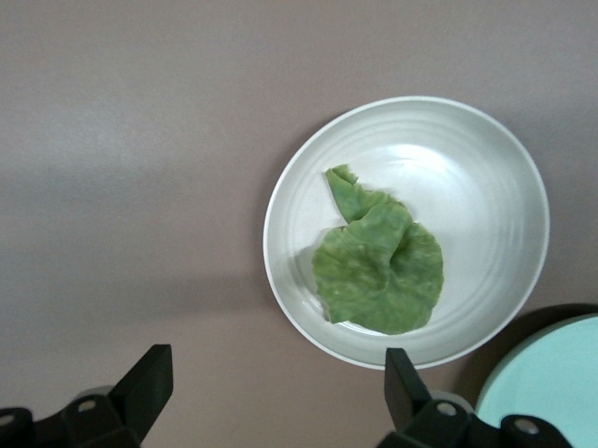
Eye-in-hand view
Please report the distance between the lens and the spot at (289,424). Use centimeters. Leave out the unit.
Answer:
31.7
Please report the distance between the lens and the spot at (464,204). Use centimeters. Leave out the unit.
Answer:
26.8
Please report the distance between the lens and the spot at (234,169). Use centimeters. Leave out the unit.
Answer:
26.6
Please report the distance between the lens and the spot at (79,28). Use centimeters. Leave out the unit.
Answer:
24.3
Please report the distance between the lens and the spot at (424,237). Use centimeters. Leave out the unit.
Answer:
26.7
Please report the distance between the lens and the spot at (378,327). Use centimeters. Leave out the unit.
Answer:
28.0
